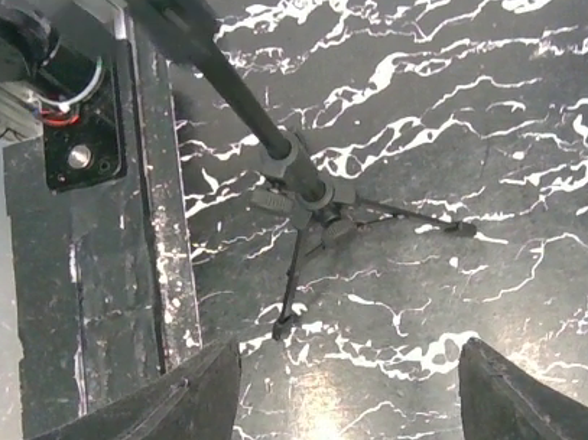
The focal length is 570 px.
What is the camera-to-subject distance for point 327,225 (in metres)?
0.387

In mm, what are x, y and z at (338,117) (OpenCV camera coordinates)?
(35, -79, 448)

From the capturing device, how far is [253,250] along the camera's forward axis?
1.437 ft

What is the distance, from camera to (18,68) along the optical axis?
43.9cm

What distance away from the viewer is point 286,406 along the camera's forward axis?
39.8 cm

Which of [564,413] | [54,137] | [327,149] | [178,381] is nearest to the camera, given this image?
[564,413]

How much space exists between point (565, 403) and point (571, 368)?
30.1 centimetres

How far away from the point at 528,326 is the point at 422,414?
0.308ft

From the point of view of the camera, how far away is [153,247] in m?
0.471

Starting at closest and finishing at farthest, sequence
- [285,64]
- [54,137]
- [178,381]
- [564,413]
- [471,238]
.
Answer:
[564,413] → [178,381] → [471,238] → [285,64] → [54,137]

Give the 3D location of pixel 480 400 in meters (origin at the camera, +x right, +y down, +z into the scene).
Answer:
(0.040, 0.039, 0.115)

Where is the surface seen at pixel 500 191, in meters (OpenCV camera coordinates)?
(0.148, -0.021, 0.397)

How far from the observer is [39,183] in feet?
1.671

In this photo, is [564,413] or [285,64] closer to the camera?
[564,413]

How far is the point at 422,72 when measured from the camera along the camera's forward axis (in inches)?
17.25

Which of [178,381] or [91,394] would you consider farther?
[91,394]

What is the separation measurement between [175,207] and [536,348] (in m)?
0.296

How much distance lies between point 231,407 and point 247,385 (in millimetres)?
281

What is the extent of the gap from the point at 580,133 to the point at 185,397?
37.8 centimetres

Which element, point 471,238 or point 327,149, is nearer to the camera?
point 471,238

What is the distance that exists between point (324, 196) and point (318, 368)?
0.132m

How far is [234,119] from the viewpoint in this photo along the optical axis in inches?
18.61

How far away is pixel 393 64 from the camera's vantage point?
44.7 centimetres
